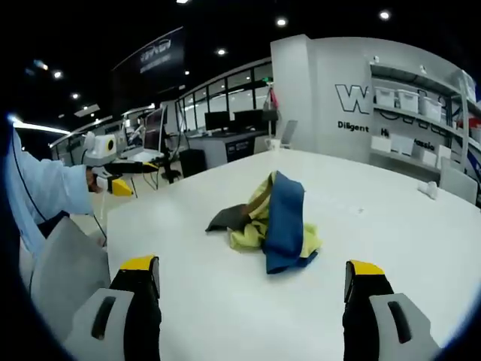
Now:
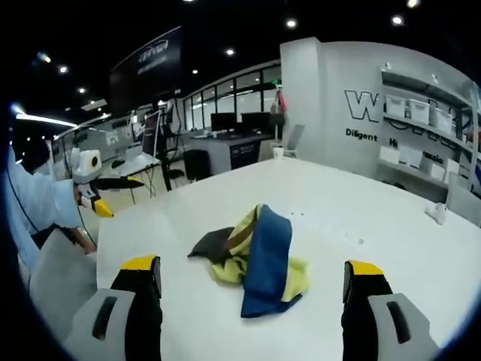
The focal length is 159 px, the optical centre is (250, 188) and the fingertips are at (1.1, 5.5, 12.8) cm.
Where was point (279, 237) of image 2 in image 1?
[293, 197]
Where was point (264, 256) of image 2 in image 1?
[282, 215]
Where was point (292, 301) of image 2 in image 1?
[310, 257]
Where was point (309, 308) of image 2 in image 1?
[325, 264]
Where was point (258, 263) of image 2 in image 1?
[276, 223]
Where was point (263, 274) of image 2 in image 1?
[282, 231]
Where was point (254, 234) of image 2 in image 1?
[271, 196]
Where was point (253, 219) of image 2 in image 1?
[268, 186]
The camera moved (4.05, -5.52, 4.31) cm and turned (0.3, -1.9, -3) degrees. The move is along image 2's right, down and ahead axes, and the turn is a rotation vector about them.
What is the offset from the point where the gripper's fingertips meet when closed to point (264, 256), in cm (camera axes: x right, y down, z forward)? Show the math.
Same point in image 1: (282, 215)
Lens distortion: too large to triangulate
Depth ≈ 22.3 cm
Right of the camera ≈ 2.2 cm
Down from the camera ≈ 10.3 cm
From the fingertips = (right, down, depth) − fingertips = (2.2, 10.3, 22.3) − (1.1, 5.5, 12.8) = (1.1, 4.8, 9.5) cm
Between the fingers? no
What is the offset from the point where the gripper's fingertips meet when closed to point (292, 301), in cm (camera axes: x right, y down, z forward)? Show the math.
Same point in image 1: (310, 257)
Lens distortion: too large to triangulate
Depth ≈ 21.6 cm
Right of the camera ≈ 7.3 cm
Down from the camera ≈ 19.4 cm
From the fingertips = (right, down, depth) − fingertips = (7.3, 19.4, 21.6) − (1.1, 5.5, 12.8) = (6.2, 13.9, 8.8) cm
Between the fingers? no
